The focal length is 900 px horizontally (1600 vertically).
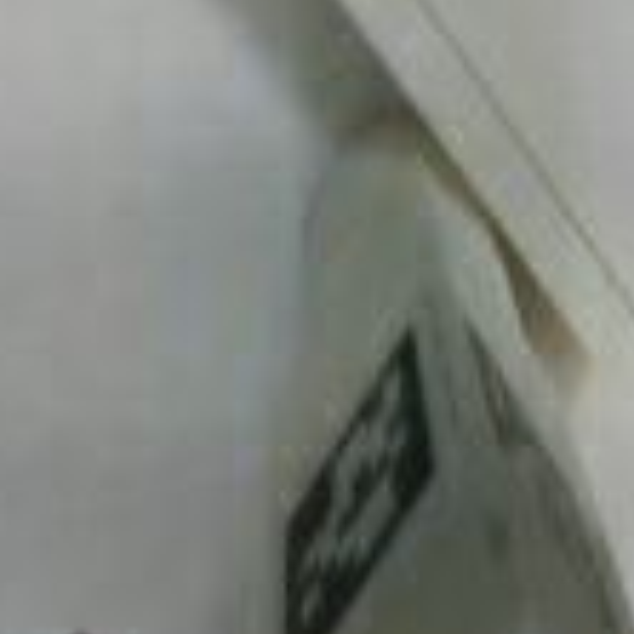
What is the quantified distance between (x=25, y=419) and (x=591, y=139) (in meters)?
0.098

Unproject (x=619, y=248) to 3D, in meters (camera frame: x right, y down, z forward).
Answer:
(0.043, -0.005, 0.125)

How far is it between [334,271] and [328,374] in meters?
0.017

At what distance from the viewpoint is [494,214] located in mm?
124

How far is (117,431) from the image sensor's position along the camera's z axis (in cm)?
16.1

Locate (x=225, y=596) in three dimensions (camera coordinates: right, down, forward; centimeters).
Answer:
(-1.6, 2.8, 16.7)

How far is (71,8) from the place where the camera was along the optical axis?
145mm

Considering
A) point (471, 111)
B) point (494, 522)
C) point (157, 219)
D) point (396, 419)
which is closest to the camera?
point (494, 522)

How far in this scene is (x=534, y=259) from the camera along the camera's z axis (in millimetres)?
125

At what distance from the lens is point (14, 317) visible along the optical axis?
0.156m

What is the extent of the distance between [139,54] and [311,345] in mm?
43

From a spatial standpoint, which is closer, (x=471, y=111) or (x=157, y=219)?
(x=471, y=111)

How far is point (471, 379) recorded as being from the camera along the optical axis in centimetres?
8.7

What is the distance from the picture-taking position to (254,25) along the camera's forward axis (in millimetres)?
145

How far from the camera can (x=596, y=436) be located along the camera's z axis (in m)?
0.131

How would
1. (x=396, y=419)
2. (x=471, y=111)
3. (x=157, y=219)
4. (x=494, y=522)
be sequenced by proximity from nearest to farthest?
(x=494, y=522) → (x=396, y=419) → (x=471, y=111) → (x=157, y=219)

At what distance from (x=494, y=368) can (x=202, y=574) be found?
8.4 centimetres

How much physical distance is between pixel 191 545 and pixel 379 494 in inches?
3.26

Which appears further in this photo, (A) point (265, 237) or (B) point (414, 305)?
(A) point (265, 237)

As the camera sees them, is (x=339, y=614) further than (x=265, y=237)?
No

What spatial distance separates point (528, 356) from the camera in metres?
0.116

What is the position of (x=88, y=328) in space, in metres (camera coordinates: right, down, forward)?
(-0.038, 0.001, 0.157)

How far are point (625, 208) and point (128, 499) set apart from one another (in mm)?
90
